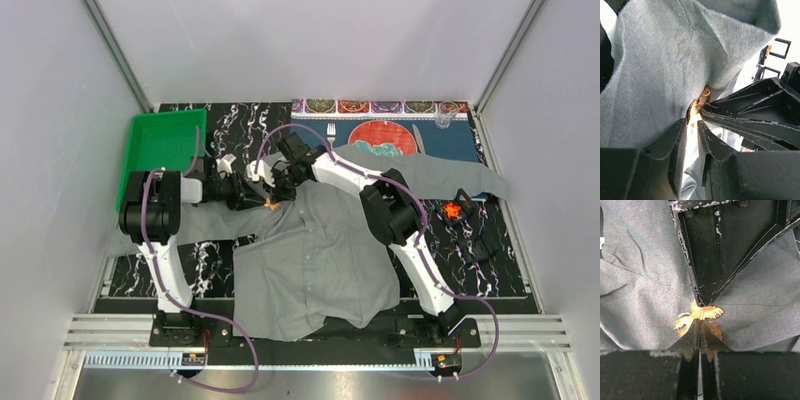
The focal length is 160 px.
How much farther than the spot at pixel (647, 27) is the brooch seen at (702, 100) from the camera? In centimetres, please. by 8.3 cm
What's the camera depth reading for the spot at pixel (781, 83)? In centimetres, please. 16.3 cm, roughly.
How much larger is the depth of the spot at pixel (768, 69) than that of the spot at pixel (605, 12)? In centimetres, please. About 62.1 cm further away.
